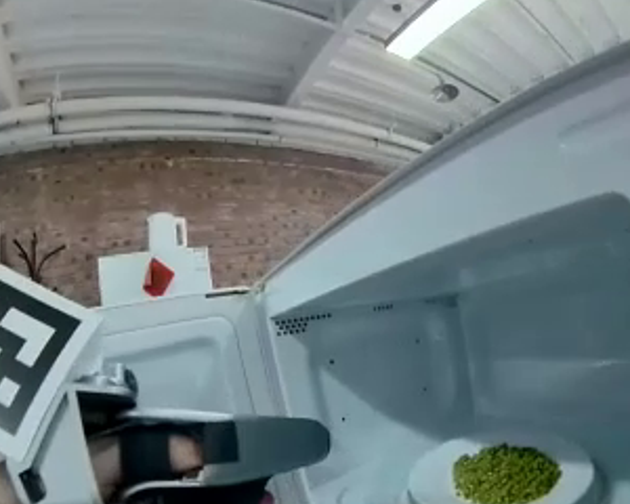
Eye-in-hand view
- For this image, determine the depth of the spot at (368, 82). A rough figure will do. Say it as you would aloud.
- two hundred forty-eight centimetres
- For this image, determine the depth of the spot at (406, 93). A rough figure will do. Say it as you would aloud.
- two hundred sixty centimetres
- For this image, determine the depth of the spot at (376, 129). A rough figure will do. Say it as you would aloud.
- two hundred fifty-seven centimetres
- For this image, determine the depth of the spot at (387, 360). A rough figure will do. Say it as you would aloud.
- thirty-two centimetres
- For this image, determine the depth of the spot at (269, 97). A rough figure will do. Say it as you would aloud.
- two hundred sixty-one centimetres
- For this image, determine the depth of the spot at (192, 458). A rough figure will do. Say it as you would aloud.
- twelve centimetres
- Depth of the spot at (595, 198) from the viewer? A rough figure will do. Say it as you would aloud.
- six centimetres
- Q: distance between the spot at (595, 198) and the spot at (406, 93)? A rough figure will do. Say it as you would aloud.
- two hundred ninety-three centimetres
